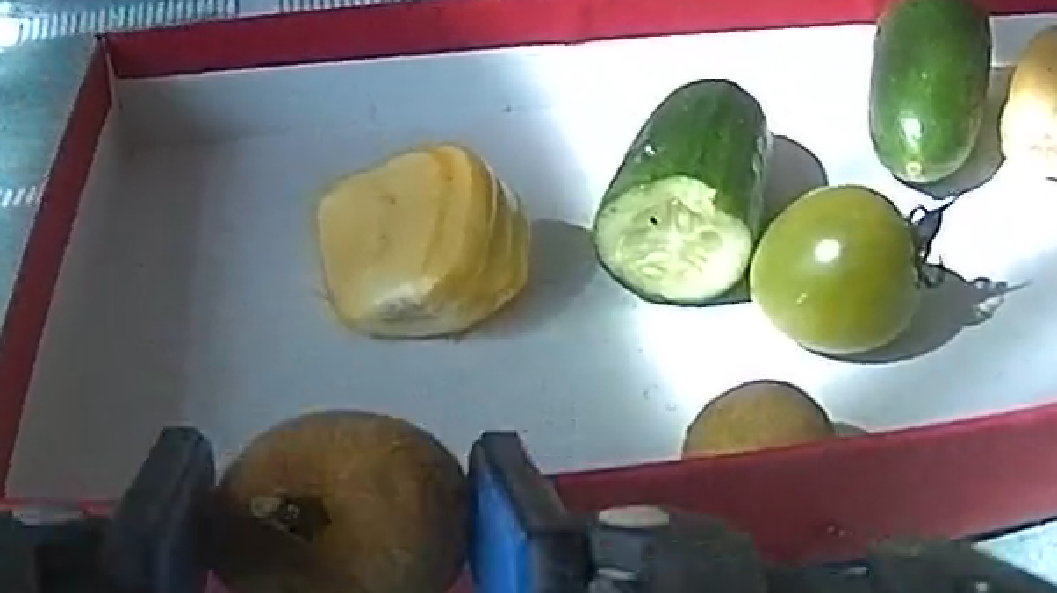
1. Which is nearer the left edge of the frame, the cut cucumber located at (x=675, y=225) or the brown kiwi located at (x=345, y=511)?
The brown kiwi
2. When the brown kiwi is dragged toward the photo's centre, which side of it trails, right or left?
Left
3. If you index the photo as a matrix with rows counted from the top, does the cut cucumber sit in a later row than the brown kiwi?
No
